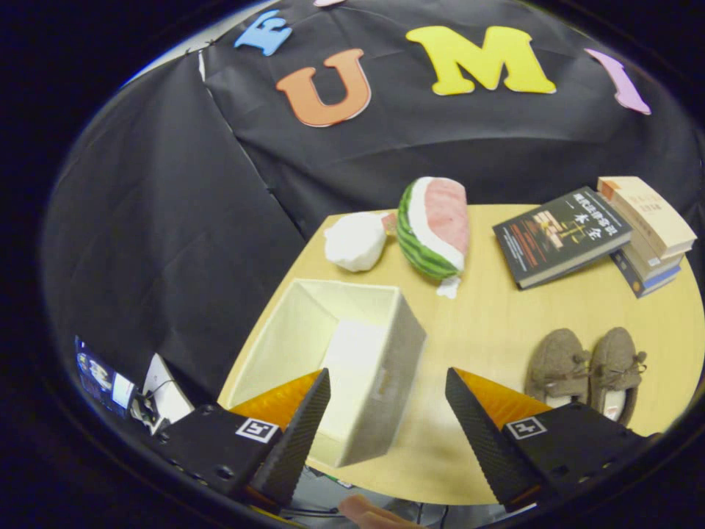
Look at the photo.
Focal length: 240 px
The picture puts the table at [505, 323] at a depth of 326mm.
The storage box at [358, 353] appears at a camera distance of 403mm.
In camera coordinates, the books at [593, 231] have a depth of 249mm.
By my estimate, the plush watermelon slice at [435, 228] is 409mm from the camera.
In the comparison between the point at [306, 386] and the point at [474, 274], the closer to the camera is the point at [306, 386].
Checking the point at [491, 251] against the point at [486, 150], the farther from the camera turns out to be the point at [486, 150].
Checking the point at [416, 142] against the point at [453, 191], the farther from the camera turns out to be the point at [416, 142].
The point at [274, 359] has a depth from the camera of 331mm.
